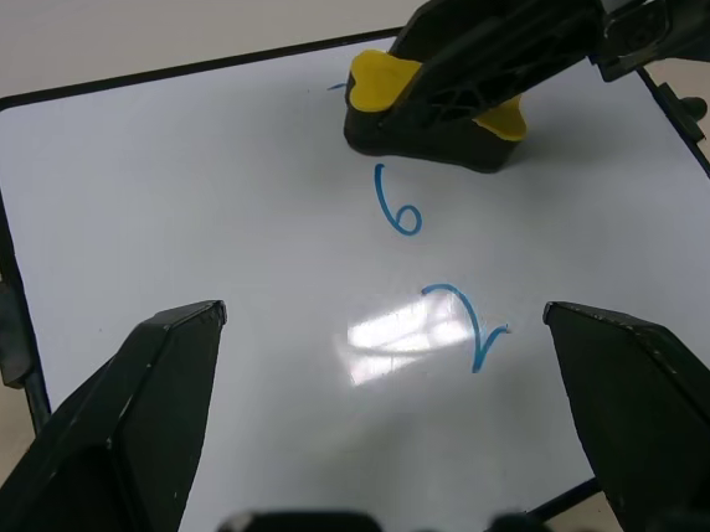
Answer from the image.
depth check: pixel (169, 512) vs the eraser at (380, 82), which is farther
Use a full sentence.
Out of pixel (169, 512) and the eraser at (380, 82), the one further from the camera is the eraser at (380, 82).

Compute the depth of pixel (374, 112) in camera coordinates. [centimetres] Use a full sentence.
The distance between the lens and pixel (374, 112) is 17.1 centimetres.

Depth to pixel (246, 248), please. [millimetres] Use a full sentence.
Measured from the camera, pixel (246, 248) is 168 millimetres away.

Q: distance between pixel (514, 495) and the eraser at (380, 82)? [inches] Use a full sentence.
The distance of pixel (514, 495) from the eraser at (380, 82) is about 5.8 inches.

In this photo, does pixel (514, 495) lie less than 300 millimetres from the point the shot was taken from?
yes

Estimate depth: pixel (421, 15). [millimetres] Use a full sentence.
From the viewpoint of this photo, pixel (421, 15) is 175 millimetres away.

